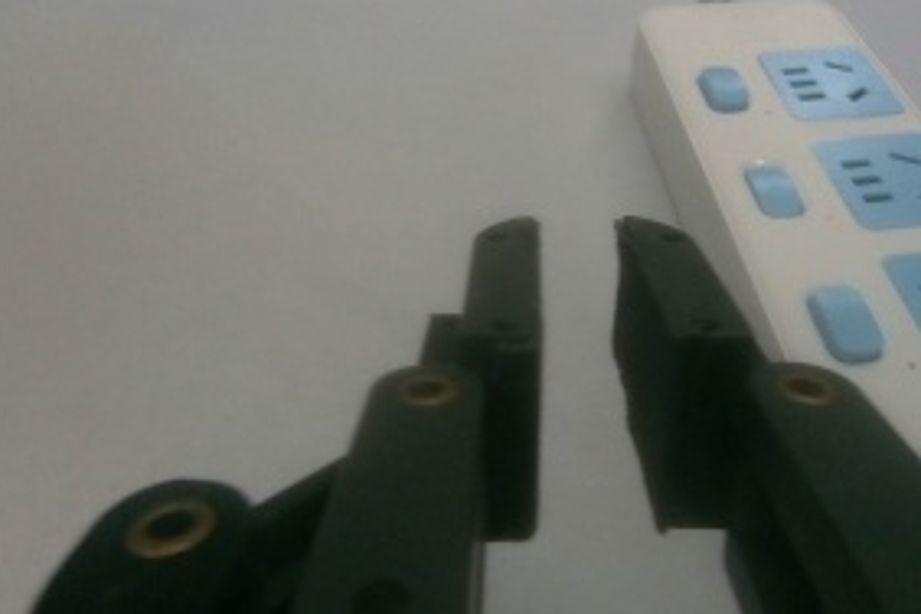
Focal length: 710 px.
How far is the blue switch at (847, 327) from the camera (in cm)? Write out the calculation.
Real size ≈ 1.8 cm
Endpoints: (828, 287), (864, 360)
Size in pixels = √((864 − 828)² + (360 − 287)²) = 81 px
Distance from the camera = focal length × real size ÷ size in pixels = 710 × 1.8 ÷ 81 = 15.8 cm
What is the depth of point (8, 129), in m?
0.238
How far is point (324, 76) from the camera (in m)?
0.259
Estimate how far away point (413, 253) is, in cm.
20.5
